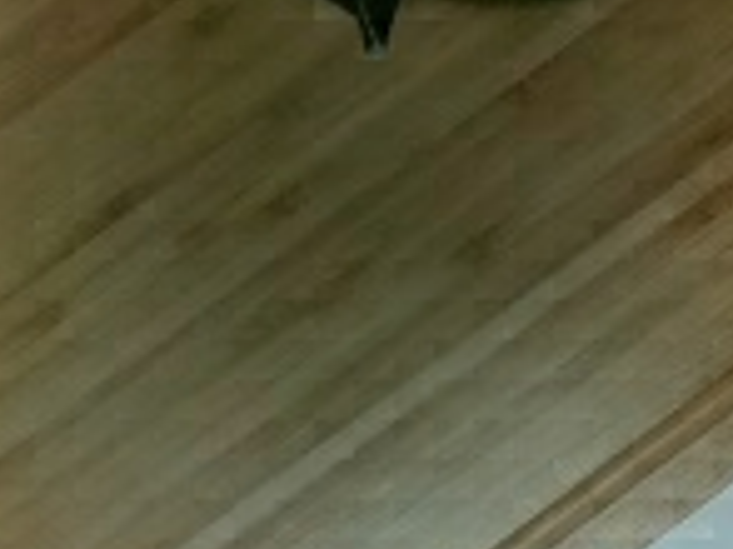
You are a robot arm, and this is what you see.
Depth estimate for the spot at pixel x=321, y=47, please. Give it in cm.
45.0 cm
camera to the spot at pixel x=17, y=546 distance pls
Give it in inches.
17.0 in
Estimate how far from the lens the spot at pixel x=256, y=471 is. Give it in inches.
17.1 in
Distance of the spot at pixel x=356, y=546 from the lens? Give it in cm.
43.1 cm
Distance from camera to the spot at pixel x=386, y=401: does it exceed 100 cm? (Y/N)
N
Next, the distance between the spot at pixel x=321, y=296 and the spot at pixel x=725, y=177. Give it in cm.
11.9 cm
